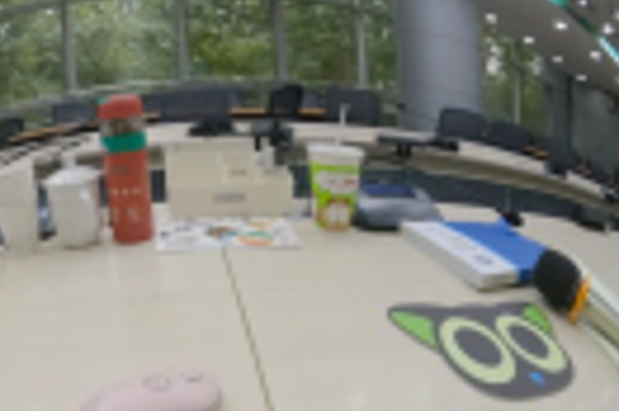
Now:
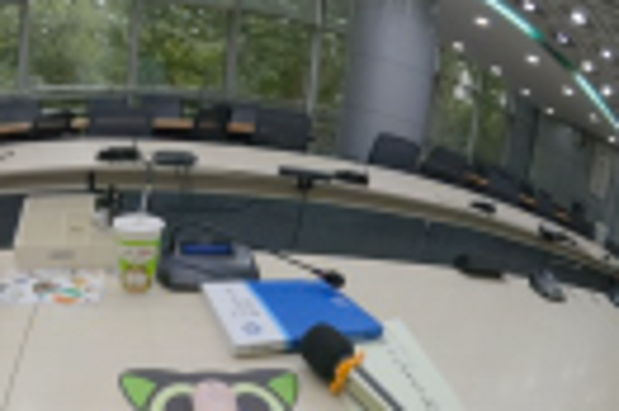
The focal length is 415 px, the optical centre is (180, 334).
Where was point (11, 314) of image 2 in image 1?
[195, 258]
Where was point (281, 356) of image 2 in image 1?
[515, 289]
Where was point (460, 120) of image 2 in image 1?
[498, 95]
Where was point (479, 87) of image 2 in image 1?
[515, 58]
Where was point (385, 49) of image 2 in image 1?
[432, 24]
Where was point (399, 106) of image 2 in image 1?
[453, 79]
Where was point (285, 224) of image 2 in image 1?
hidden
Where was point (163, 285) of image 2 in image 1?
[357, 227]
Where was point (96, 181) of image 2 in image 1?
hidden
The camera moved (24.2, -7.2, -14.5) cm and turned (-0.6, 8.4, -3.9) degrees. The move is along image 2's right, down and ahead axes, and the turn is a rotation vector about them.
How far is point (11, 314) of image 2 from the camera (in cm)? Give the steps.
Same point in image 1: (195, 258)
Lens distortion: too large to triangulate
Estimated depth: about 68.6 cm
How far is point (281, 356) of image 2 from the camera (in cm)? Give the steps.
Same point in image 1: (515, 289)
Lens distortion: too large to triangulate
Estimated depth: about 64.0 cm
